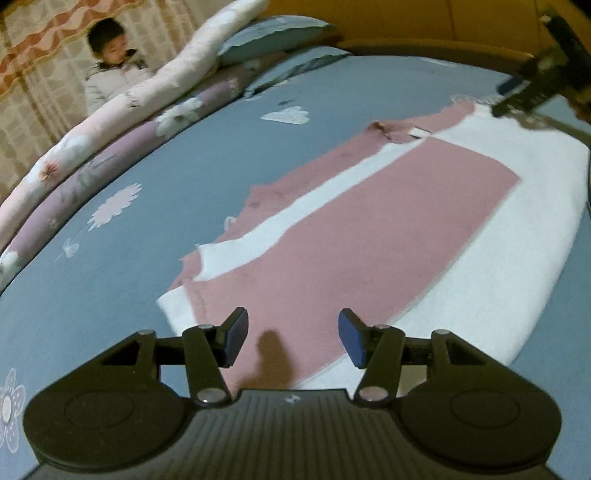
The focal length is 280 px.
Please tell me the depth of the point at (449, 250) as seen from the camera. Roughly is fine. Write numbers in words.
one hundred ninety-nine millimetres
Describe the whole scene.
A pink and white piece of cloth lies spread out on a bed with a blue floral sheet, with a black gripper in the foreground and another black device at the right edge. Rolled-up floral bedding and pillows are at the far side of the bed. A dark-haired person in a light top is in the background in front of patterned curtains.
In this picture, how far from the camera is the point at (112, 311)? Roughly is fine. Write numbers in words.
two hundred seventy-six millimetres
Find which of the blue bed sheet at (111, 295) and the child at (111, 63) lies farther from the camera.
the child
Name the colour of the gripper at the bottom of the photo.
Black, with dark blue-grey tips
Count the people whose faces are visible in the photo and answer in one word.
One
Which is nearer to us in this shot, the point at (300, 21) or the point at (375, 384)?
the point at (375, 384)
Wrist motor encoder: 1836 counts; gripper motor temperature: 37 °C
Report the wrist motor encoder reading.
The wrist motor encoder reads 1836 counts.
